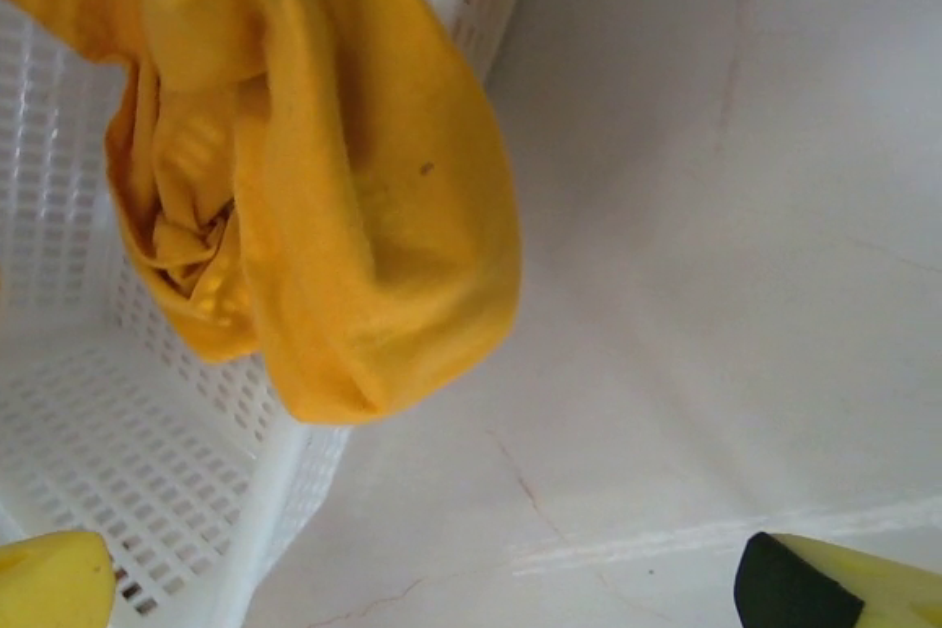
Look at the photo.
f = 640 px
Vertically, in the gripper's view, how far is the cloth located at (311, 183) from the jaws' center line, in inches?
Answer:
1.5 inches up
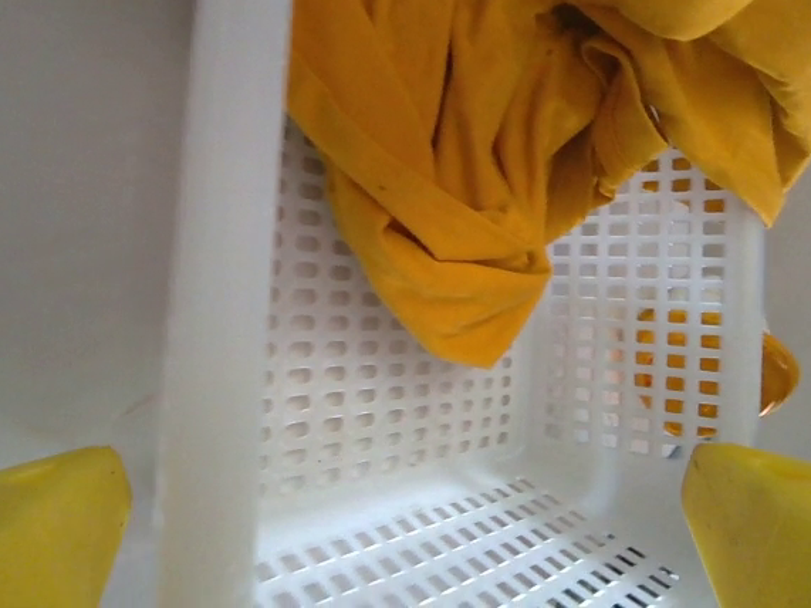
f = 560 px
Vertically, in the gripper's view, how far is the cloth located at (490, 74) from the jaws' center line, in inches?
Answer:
1.8 inches up
